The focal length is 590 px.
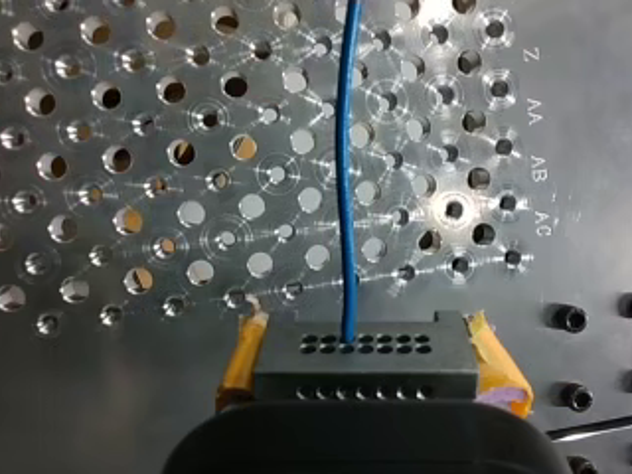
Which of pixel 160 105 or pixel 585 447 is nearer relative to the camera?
pixel 160 105

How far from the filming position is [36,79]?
0.194 metres

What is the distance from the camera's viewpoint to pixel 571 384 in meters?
0.217

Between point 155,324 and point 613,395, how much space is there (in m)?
0.171

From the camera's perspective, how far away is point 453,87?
0.204m

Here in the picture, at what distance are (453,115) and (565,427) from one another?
0.407 feet

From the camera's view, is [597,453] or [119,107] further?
[597,453]

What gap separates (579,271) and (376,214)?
7.9cm

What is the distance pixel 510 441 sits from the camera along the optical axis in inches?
2.96

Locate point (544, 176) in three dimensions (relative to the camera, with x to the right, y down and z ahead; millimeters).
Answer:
(82, -22, 210)

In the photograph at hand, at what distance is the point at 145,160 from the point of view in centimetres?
19.8

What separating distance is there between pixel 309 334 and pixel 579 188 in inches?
5.54

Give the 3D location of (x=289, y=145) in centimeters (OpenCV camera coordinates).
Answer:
(-0.9, -3.1, 20.1)

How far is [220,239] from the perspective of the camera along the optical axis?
20.3 cm

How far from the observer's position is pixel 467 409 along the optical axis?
81mm

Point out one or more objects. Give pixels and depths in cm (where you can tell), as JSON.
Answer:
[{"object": "black connector", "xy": [364, 358], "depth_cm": 10.7}, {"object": "blue cable", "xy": [346, 168]}]

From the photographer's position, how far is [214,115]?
7.87 inches
